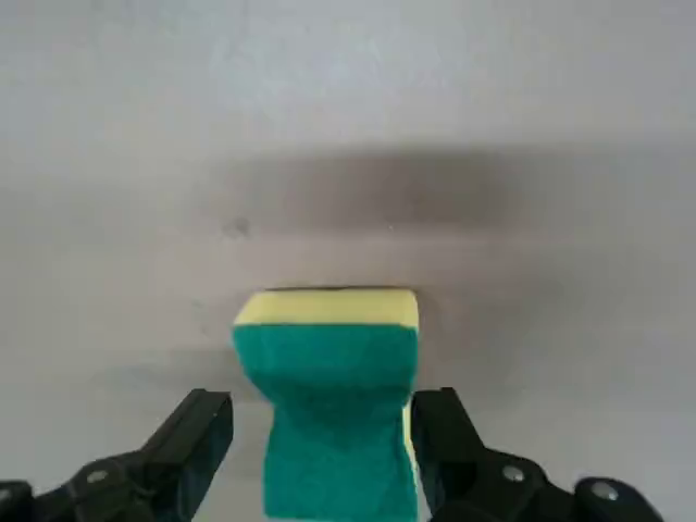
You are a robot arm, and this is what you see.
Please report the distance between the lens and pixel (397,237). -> around 6.6 in
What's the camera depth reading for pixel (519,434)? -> around 7.5 in
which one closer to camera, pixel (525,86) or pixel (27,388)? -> pixel (525,86)
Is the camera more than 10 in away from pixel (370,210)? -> no
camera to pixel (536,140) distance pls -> around 6.0 in
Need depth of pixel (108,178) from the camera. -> around 6.7 in
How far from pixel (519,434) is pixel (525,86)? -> around 5.8 in
